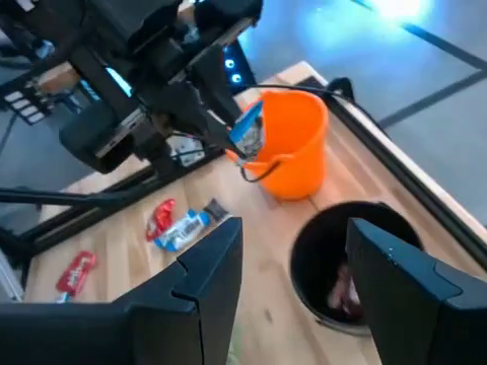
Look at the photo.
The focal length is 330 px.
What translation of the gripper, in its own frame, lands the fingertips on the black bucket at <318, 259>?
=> Right by 48 mm / down by 189 mm / forward by 267 mm
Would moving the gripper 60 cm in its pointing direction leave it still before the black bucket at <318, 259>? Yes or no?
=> No
